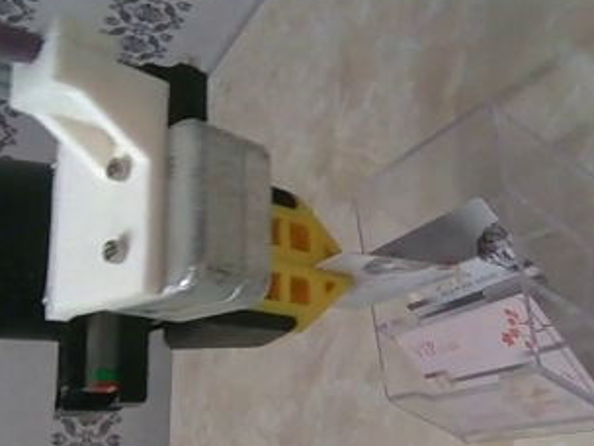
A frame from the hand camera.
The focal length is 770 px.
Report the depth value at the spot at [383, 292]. 303 mm
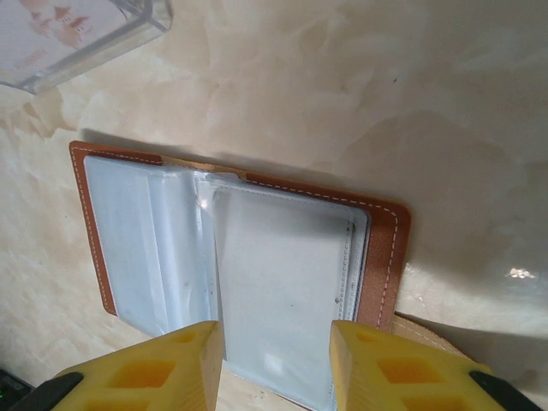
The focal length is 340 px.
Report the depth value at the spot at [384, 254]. 107 mm
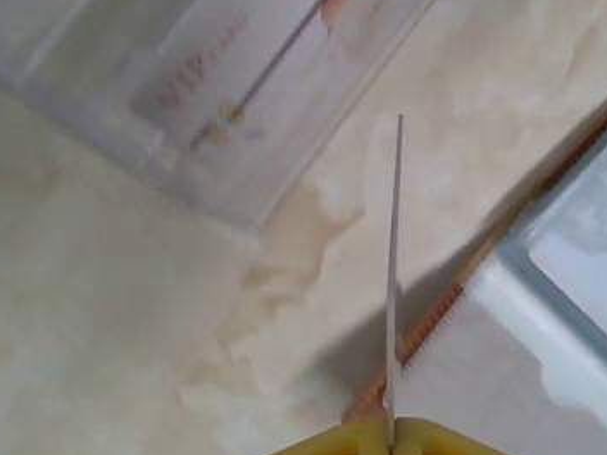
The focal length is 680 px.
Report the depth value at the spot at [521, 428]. 214 mm
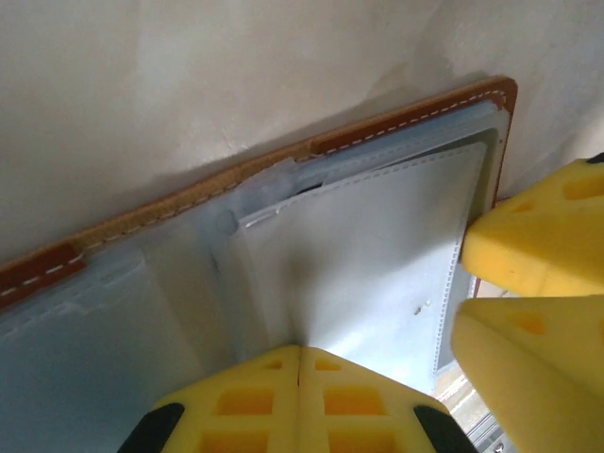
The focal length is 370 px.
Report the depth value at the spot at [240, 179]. 67 mm
